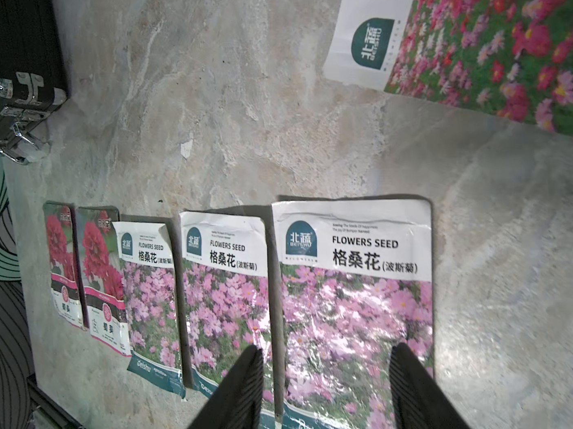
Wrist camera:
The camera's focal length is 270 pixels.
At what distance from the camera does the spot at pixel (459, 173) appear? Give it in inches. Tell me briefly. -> Approximately 5.4 in.
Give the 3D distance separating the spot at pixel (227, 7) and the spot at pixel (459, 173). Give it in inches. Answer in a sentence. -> It comes to 8.2 in.
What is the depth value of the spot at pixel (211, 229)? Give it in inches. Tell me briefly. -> Estimated at 9.9 in.
